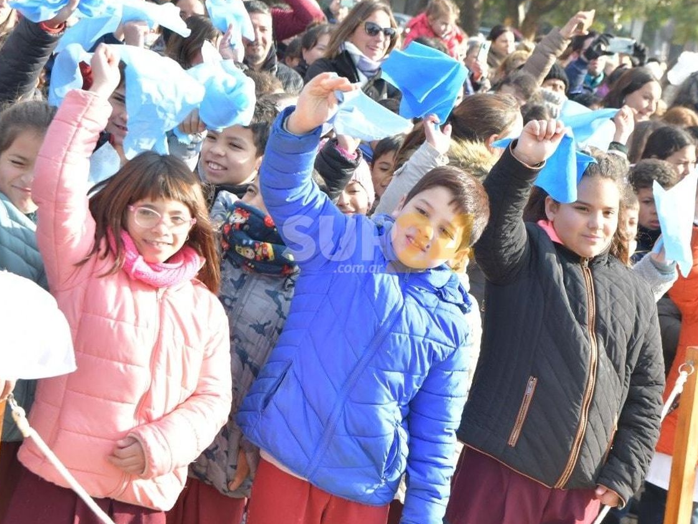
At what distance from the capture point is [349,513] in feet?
10.1

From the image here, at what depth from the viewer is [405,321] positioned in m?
3.02

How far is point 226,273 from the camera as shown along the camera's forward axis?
327 centimetres

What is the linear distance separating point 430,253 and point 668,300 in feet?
6.39

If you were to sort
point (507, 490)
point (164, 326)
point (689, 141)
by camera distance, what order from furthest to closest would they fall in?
point (689, 141) → point (507, 490) → point (164, 326)

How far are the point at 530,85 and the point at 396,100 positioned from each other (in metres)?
1.60

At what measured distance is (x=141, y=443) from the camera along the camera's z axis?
273 centimetres

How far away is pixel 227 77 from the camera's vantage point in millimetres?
3375

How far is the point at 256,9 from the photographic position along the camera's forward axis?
5743 mm

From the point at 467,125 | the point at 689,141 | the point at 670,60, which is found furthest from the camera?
the point at 670,60

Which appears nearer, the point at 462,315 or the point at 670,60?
the point at 462,315

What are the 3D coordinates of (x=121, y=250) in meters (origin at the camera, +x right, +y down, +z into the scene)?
(-0.57, -0.03, 2.83)

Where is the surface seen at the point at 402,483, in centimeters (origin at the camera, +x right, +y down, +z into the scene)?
(17, 69, 351)

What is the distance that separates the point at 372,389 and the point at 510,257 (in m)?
0.64

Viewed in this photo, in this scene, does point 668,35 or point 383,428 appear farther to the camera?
point 668,35

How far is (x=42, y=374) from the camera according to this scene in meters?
2.53

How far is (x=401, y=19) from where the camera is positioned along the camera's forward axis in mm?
17766

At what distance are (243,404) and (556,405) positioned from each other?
0.96 m

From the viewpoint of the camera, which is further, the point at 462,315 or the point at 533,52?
the point at 533,52

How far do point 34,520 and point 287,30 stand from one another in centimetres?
508

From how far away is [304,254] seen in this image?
10.1ft

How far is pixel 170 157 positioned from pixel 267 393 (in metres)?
0.68

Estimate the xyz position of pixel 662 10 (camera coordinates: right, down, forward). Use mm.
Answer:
(8769, -7026, 31202)
